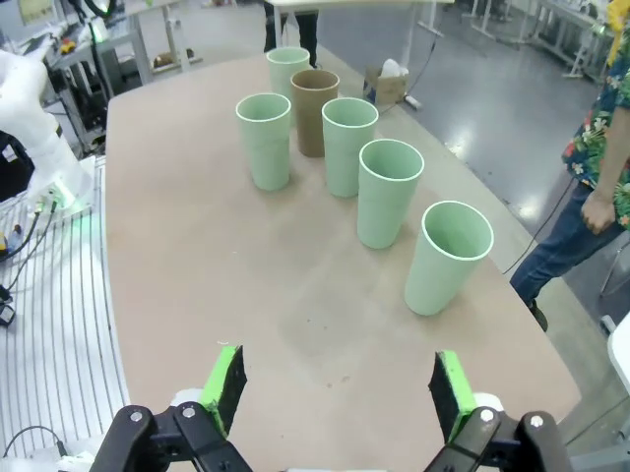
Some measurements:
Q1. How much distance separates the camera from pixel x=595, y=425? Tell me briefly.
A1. 110.8cm or so.

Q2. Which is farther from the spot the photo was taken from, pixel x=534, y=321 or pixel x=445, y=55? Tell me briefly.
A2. Pixel x=445, y=55 lies farther out.

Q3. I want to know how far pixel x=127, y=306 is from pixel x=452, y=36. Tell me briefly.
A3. 452.9cm

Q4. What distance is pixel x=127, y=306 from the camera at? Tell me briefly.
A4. Pixel x=127, y=306 sits about 50.0cm away.

